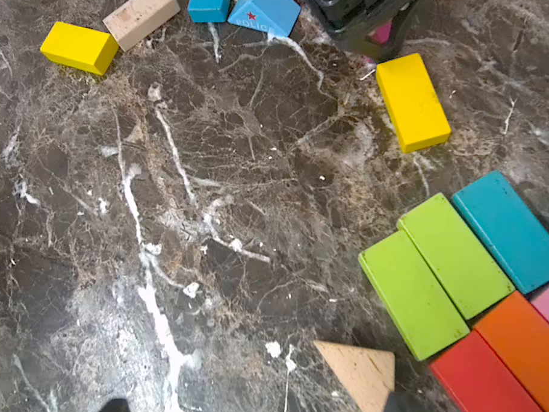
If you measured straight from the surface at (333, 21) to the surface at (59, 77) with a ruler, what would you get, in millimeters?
about 254mm
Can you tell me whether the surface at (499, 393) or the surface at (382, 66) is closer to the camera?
the surface at (499, 393)
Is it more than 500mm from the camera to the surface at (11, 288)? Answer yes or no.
no
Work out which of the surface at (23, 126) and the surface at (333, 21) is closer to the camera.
the surface at (333, 21)
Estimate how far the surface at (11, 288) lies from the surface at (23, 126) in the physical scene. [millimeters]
about 127mm
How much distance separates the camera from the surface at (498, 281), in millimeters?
about 221mm
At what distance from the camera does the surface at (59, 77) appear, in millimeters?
about 339mm
